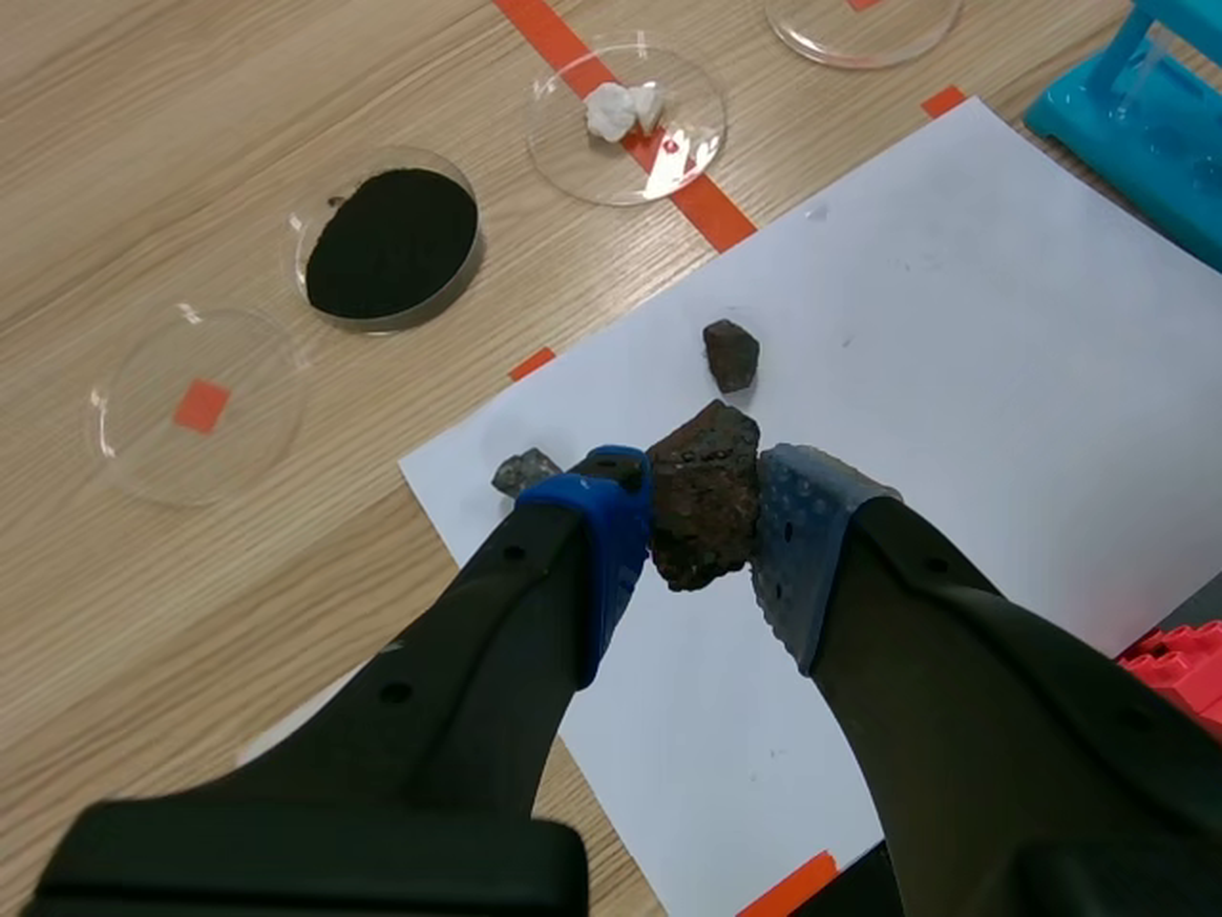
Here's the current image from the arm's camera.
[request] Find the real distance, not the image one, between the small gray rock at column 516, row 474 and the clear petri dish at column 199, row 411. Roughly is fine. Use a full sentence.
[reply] Measured in 3D, the distance from the small gray rock at column 516, row 474 to the clear petri dish at column 199, row 411 is 147 millimeters.
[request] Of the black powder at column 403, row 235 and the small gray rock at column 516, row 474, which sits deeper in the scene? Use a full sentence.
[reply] Comparing the small gray rock at column 516, row 474 and the black powder at column 403, row 235, the more distant object is the black powder.
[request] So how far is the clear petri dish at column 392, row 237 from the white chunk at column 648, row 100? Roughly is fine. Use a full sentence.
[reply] As the crow flies, the clear petri dish at column 392, row 237 to the white chunk at column 648, row 100 is 127 millimeters.
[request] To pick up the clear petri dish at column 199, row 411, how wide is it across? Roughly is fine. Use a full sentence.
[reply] To grasp the clear petri dish at column 199, row 411, the gripper must open about 90 millimeters.
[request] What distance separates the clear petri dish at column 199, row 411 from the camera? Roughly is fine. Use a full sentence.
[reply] From the look of it, the clear petri dish at column 199, row 411 is 313 millimeters from the camera.
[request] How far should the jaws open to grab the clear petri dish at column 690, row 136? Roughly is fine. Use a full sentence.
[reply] To grasp the clear petri dish at column 690, row 136, the gripper must open about 90 millimeters.
